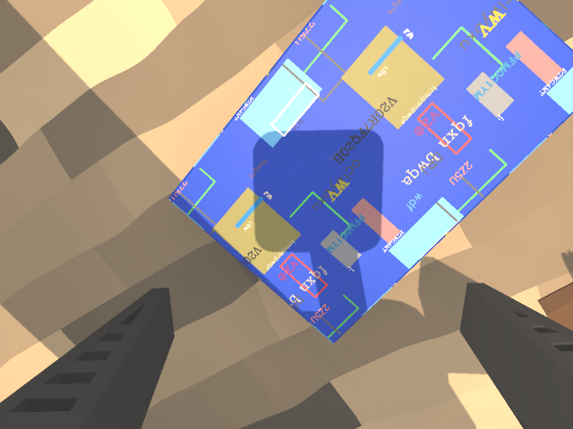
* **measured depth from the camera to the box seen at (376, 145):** 12.8 centimeters.
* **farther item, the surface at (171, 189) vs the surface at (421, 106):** The surface at (171, 189).
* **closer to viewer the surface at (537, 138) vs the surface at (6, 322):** The surface at (537, 138).
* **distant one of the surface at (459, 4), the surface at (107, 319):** The surface at (107, 319).
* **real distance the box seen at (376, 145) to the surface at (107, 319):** 14.1 centimeters.
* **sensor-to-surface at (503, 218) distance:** 14.8 centimeters.
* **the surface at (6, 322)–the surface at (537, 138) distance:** 23.3 centimeters.
